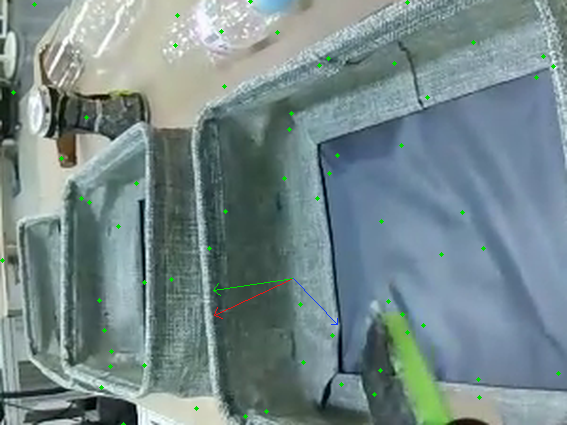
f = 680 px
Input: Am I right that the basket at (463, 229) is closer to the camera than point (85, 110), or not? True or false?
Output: true
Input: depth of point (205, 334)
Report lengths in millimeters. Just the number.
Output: 509
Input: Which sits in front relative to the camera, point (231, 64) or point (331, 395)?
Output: point (331, 395)
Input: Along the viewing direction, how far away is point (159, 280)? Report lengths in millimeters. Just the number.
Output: 499
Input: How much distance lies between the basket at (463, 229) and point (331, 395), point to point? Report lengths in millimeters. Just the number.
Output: 167
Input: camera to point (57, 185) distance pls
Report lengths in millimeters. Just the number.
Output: 1086
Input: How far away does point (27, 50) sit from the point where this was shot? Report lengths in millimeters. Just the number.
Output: 4559
